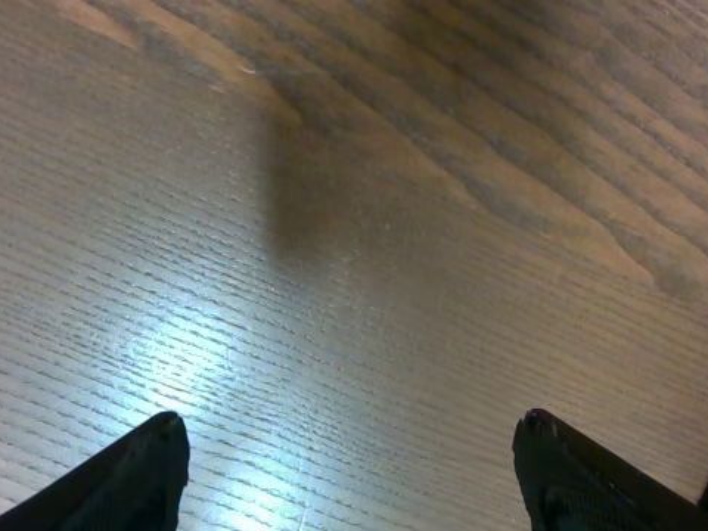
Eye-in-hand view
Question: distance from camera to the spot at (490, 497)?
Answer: 21.1 cm.

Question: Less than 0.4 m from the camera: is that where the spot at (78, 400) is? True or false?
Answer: True.

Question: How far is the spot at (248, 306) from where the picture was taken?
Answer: 18.3 cm.

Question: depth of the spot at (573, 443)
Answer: 7.7 cm.

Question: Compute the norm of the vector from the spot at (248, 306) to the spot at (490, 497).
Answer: 13.6 cm.

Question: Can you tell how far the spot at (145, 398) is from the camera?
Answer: 18.4 cm.

